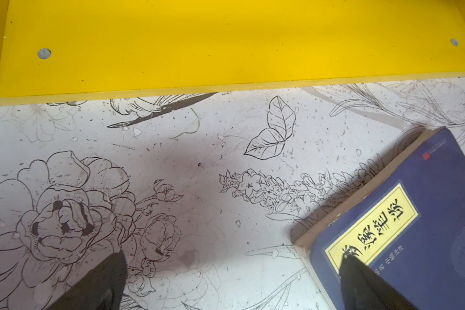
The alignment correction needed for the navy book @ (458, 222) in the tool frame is 20.7 centimetres right and 6.1 centimetres down.
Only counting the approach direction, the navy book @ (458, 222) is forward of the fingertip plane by 8.2 centimetres.
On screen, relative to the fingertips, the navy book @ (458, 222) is higher.
